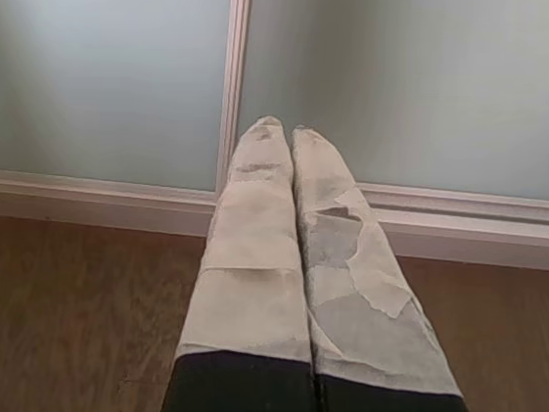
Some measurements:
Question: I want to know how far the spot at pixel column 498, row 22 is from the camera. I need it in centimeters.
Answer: Measured from the camera, the spot at pixel column 498, row 22 is 61.2 cm away.

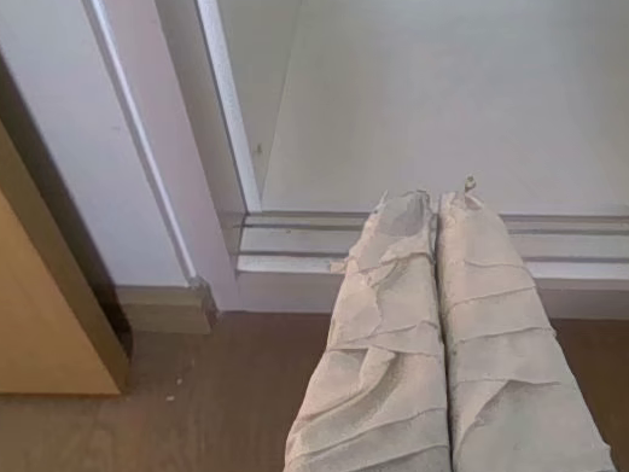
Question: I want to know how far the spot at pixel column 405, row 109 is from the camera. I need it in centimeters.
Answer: Measured from the camera, the spot at pixel column 405, row 109 is 100.7 cm away.

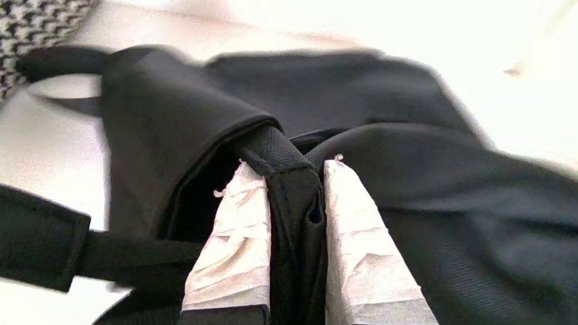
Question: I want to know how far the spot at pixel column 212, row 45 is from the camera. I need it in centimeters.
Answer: Measured from the camera, the spot at pixel column 212, row 45 is 51.4 cm away.

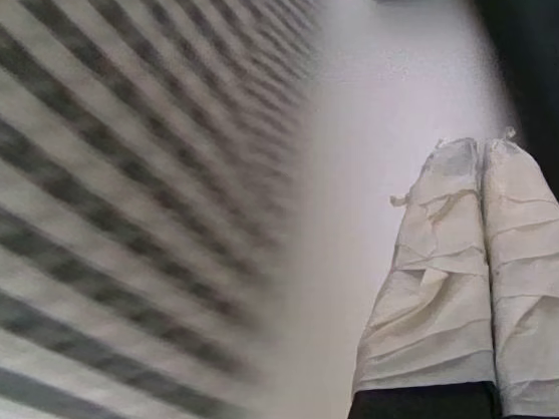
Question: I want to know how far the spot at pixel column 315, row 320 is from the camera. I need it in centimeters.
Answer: Measured from the camera, the spot at pixel column 315, row 320 is 33.3 cm away.

